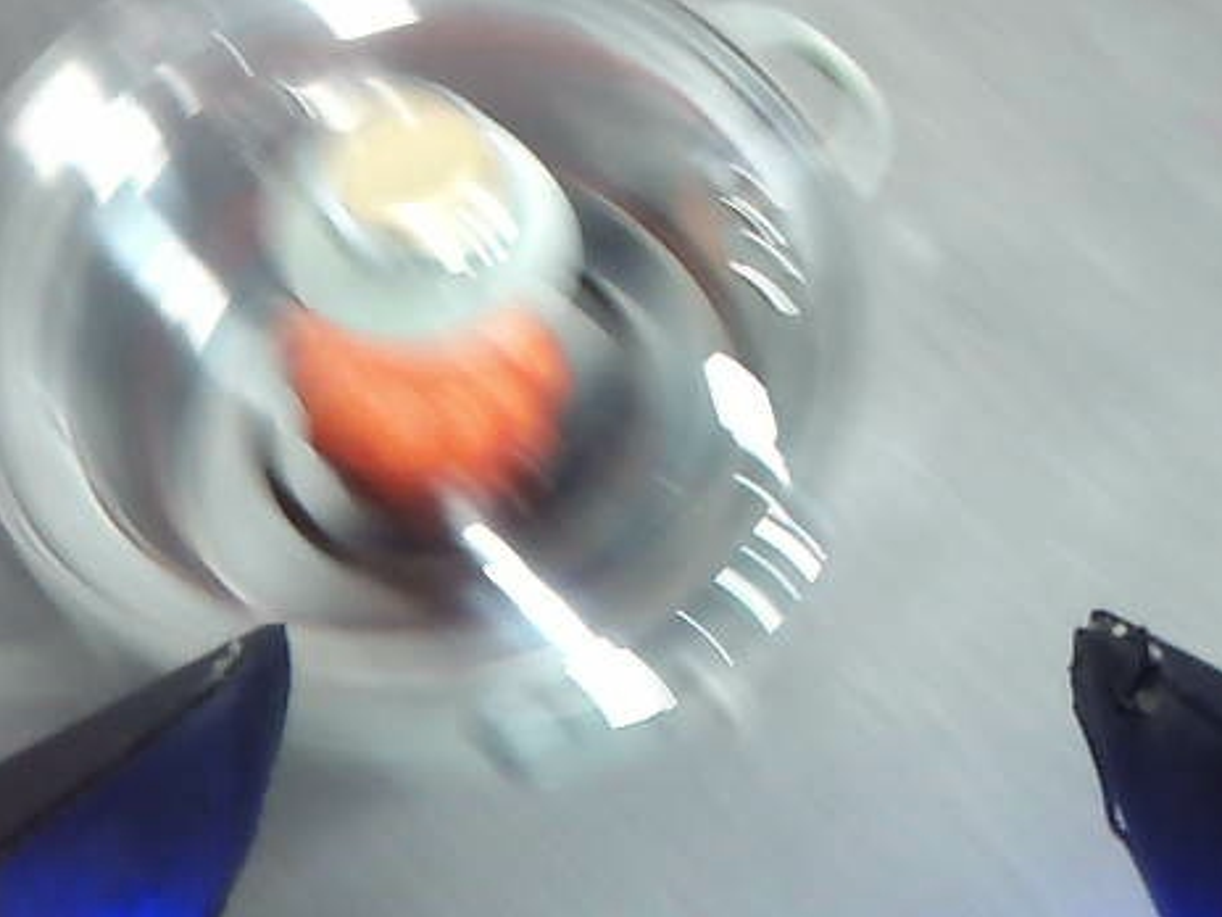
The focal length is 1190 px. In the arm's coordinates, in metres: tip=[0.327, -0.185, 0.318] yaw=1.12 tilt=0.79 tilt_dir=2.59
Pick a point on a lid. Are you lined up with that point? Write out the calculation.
Lid: pixel (693, 306)
Spot straight below the gripper: (606, 864)
Error right in the picture ≈ 0.026 m
Error up in the picture ≈ 0.181 m
Picture right, in the arm's axes = (cos(yaw), sin(yaw)) = (cos(1.12), sin(1.12)) = (0.436, 0.900)
Picture up, in the arm's axes = (-sin(yaw), cos(yaw)) = (-0.900, 0.436)
Move = error right * picture right + error up * picture up = 0.026 * (0.436, 0.900) + 0.181 * (-0.900, 0.436) = (-0.152, 0.102) m
Target = tip + move = (0.327, -0.185) + (-0.152, 0.102) = (0.175, -0.083) m
Length of the move = sqrt((-0.152)^2 + 0.102^2) = 0.183 m
Lined up (within 0.02 m)? 0.183 >= 0.02, so no
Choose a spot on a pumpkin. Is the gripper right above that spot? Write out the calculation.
Pumpkin: pixel (422, 401)
Spot straight below the gripper: (606, 864)
Error right in the picture ≈ -0.057 m
Error up in the picture ≈ 0.111 m
Picture right, in the arm's axes = (cos(yaw), sin(yaw)) = (cos(1.12), sin(1.12)) = (0.436, 0.900)
Picture up, in the arm's axes = (-sin(yaw), cos(yaw)) = (-0.900, 0.436)
Move = error right * picture right + error up * picture up = -0.057 * (0.436, 0.900) + 0.111 * (-0.900, 0.436) = (-0.125, -0.003) m
Target = tip + move = (0.327, -0.185) + (-0.125, -0.003) = (0.202, -0.188) m
Length of the move = sqrt((-0.125)^2 + (-0.003)^2) = 0.125 m
Lined up (within 0.02 m)? 0.125 >= 0.02, so no
